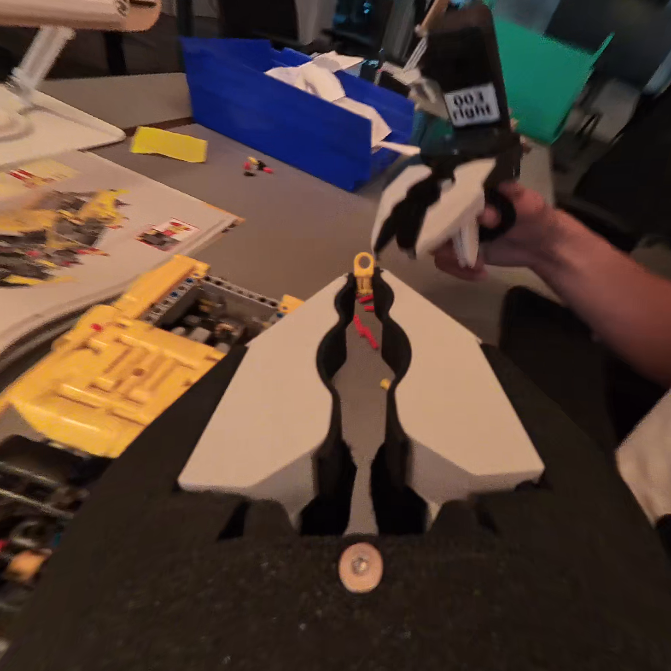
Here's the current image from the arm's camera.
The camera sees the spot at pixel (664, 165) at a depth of 90.4 centimetres.
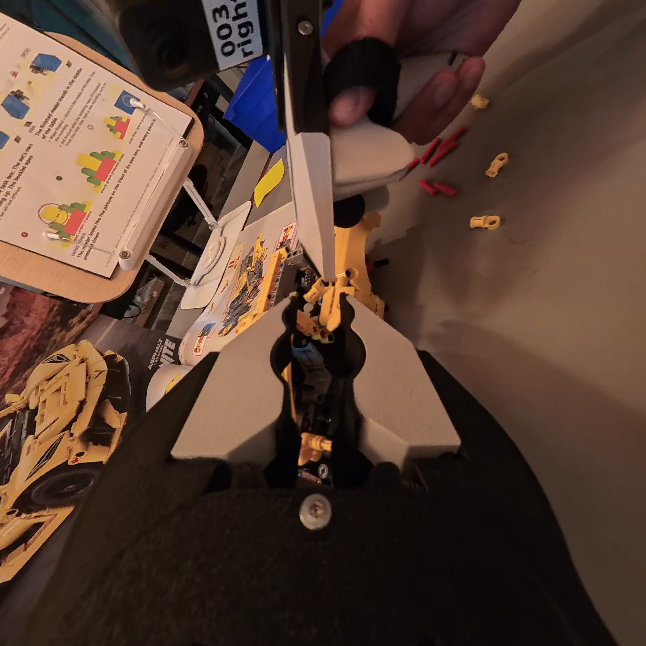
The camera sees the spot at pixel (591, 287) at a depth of 12.7 centimetres.
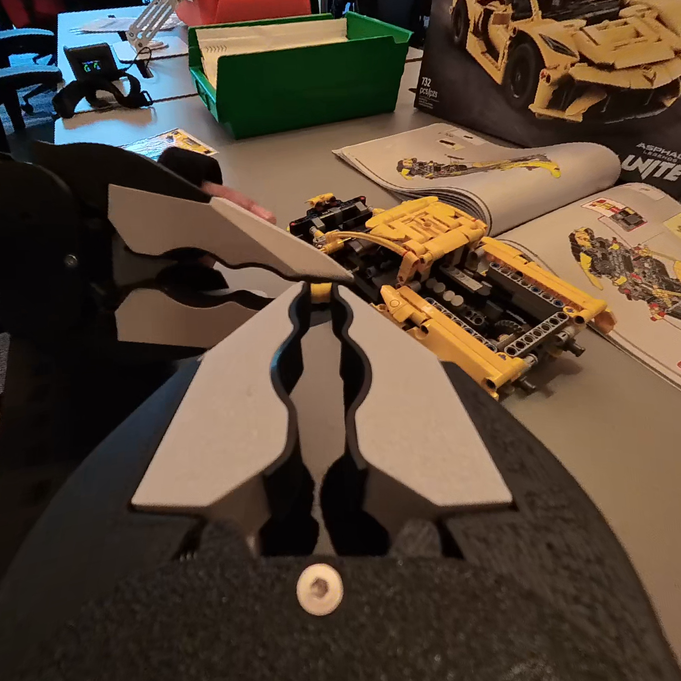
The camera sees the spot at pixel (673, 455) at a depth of 22.5 centimetres.
